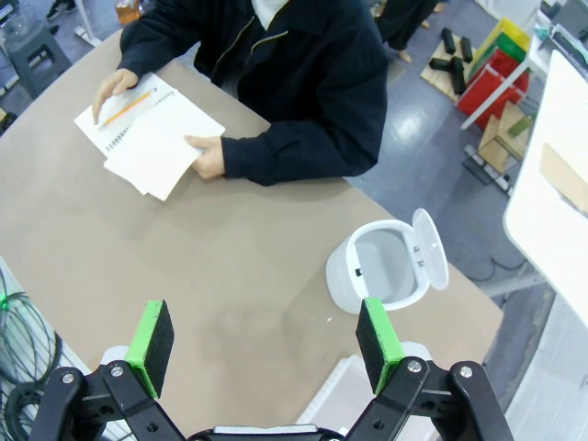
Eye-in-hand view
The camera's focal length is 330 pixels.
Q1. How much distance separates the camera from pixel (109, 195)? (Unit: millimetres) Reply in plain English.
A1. Along the camera's viewing axis, pixel (109, 195) is 583 millimeters out.

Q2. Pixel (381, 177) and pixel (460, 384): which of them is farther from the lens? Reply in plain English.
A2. Out of pixel (381, 177) and pixel (460, 384), the one further from the camera is pixel (381, 177).

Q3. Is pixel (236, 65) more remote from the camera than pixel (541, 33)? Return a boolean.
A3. False

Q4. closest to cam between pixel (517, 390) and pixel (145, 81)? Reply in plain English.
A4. When pixel (517, 390) and pixel (145, 81) are compared by distance to the camera, the closer is pixel (145, 81).

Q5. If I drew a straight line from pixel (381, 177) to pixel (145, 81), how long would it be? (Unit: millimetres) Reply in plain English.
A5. The real-world distance between pixel (381, 177) and pixel (145, 81) is approximately 1330 millimeters.

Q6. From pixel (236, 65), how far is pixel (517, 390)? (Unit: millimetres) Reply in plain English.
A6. In the real scene, pixel (236, 65) and pixel (517, 390) are separated by 1985 millimeters, point to point.

